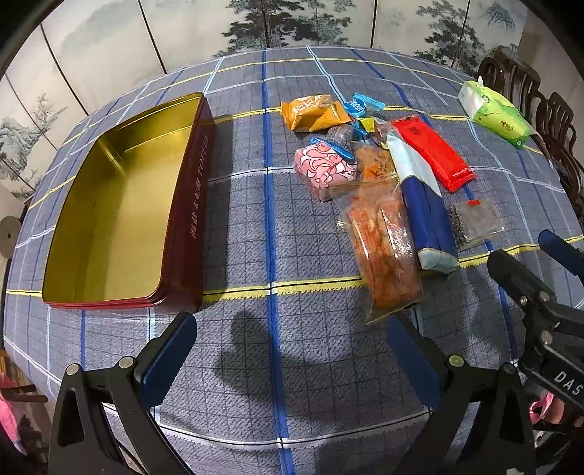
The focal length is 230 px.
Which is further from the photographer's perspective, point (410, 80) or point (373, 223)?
point (410, 80)

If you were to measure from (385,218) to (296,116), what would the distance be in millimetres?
138

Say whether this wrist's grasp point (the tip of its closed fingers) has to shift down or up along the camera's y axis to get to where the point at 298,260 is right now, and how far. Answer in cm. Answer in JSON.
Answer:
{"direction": "up", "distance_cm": 2.6}

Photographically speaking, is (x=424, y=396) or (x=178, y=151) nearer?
(x=424, y=396)

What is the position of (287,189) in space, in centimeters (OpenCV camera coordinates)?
(-0.3, -5.1, 18.9)

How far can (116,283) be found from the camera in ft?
0.540

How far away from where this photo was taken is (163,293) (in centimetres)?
11.1

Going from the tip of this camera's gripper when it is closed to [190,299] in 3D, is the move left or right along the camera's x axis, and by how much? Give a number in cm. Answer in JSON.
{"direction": "left", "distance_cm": 6.8}

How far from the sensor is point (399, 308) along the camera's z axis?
0.445 ft

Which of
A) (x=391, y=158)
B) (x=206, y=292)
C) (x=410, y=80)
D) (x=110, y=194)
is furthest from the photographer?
(x=410, y=80)

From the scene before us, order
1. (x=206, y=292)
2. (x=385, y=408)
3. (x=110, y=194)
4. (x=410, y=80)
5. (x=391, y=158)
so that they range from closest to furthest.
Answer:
(x=385, y=408) < (x=206, y=292) < (x=391, y=158) < (x=110, y=194) < (x=410, y=80)

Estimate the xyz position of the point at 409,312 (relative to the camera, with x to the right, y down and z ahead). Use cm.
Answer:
(8.5, 4.6, 14.1)

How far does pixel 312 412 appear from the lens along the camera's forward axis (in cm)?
11.6

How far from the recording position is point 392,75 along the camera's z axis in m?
0.299

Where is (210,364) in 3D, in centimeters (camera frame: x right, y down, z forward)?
(-5.5, 8.0, 13.2)

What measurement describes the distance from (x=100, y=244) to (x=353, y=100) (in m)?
0.327

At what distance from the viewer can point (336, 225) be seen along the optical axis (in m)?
0.173

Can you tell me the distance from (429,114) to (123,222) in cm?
41.7

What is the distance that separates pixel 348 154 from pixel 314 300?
0.440ft

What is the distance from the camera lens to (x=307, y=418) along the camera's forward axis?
0.115 m

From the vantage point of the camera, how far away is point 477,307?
136 millimetres

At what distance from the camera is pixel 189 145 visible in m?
0.156

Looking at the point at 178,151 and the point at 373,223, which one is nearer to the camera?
the point at 373,223

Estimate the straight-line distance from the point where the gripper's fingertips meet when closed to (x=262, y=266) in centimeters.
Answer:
4.3

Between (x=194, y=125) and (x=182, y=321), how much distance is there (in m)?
0.165

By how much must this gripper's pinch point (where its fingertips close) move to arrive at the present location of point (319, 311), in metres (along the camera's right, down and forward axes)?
(0.019, 0.008, 0.015)

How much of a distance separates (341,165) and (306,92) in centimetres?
18.0
